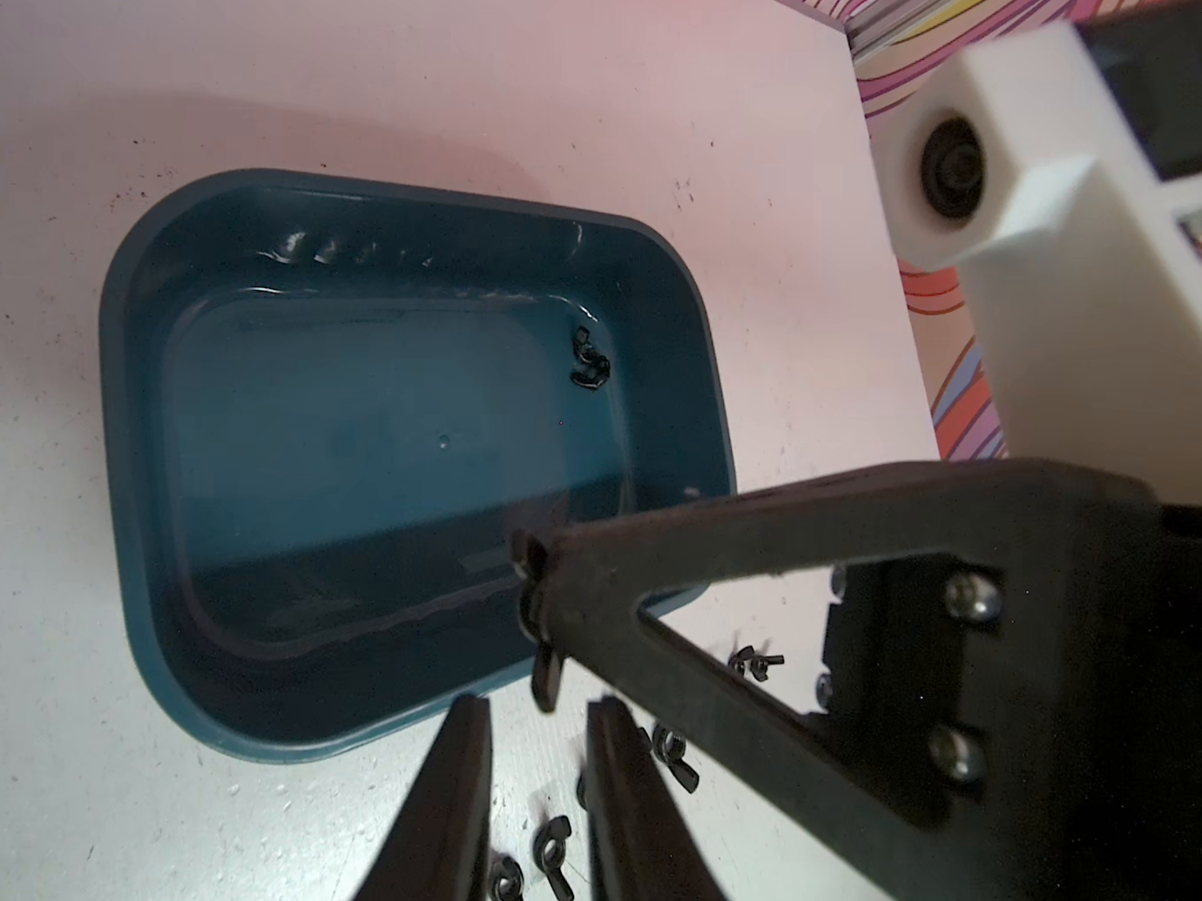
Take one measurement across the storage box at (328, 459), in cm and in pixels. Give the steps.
Actual span: about 24.6 cm
Opposite edges: (109, 485), (725, 412)
Apparent span = sqrt((725 - 109)^2 + (485 - 412)^2) = 620 px
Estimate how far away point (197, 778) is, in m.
0.199
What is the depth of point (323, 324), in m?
0.243
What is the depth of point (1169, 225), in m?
0.095
